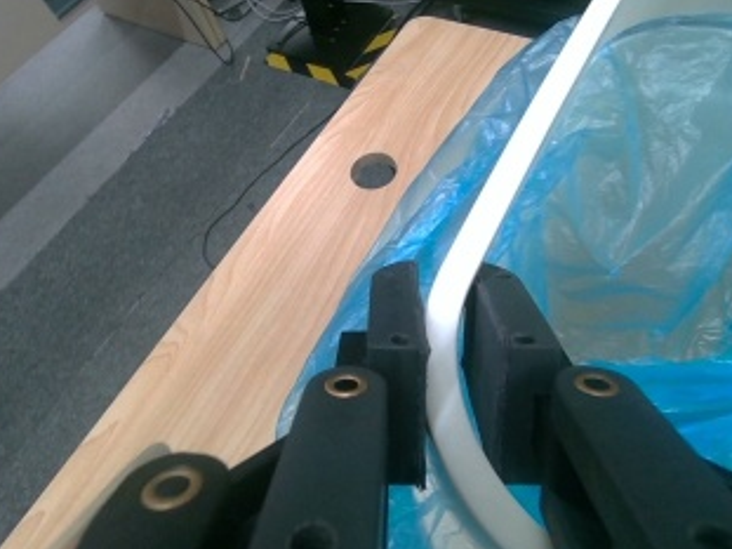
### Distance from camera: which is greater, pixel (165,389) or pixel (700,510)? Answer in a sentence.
Pixel (165,389) is deeper.

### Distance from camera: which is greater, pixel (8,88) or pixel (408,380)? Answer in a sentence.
Pixel (8,88) is deeper.

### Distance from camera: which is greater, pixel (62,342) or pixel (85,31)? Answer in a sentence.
Pixel (85,31) is deeper.

